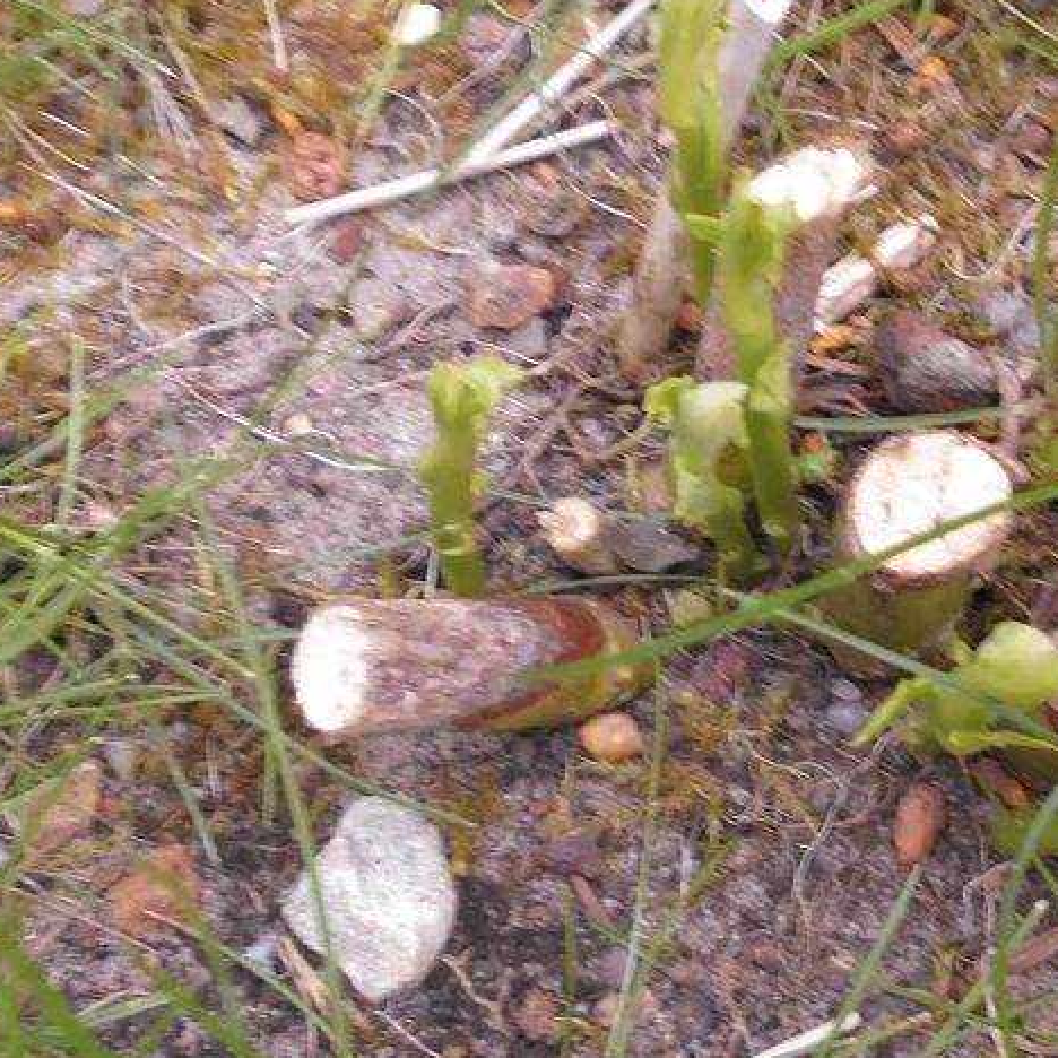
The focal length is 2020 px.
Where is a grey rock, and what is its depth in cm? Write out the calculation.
Location: (378, 898)
Opposite edges: (371, 1000), (385, 801)
Size in the image = √((385 − 371)² + (1000 − 801)²) = 199 px
True size ≈ 3.7 cm
Distance from the camera = focal length × true size / size in the image = 2020 × 3.7 / 199 = 37.6 cm
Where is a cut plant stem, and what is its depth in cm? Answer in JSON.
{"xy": [697, 123], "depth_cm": 35.6}
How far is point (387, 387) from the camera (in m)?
0.42
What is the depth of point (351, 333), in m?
0.43
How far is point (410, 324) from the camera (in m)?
0.43
